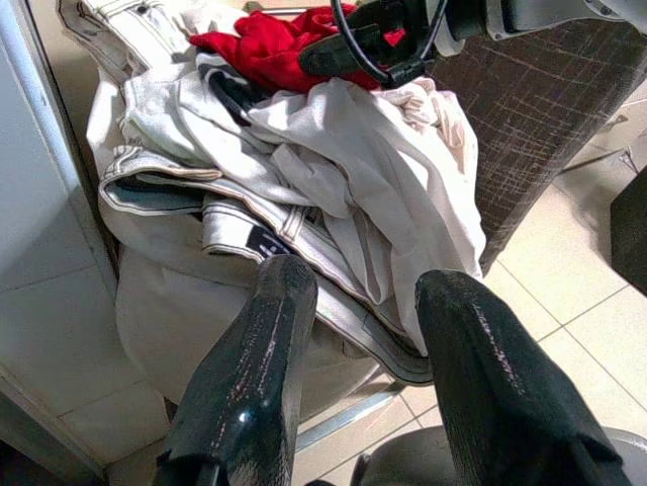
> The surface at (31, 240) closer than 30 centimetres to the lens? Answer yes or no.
No.
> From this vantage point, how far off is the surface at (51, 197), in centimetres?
34.2 centimetres.
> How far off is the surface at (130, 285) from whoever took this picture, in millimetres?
393 millimetres.
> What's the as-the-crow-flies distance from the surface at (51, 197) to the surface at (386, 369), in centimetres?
31.9 centimetres.
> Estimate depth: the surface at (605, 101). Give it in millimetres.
434 millimetres.
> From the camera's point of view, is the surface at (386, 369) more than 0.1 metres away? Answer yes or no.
Yes.
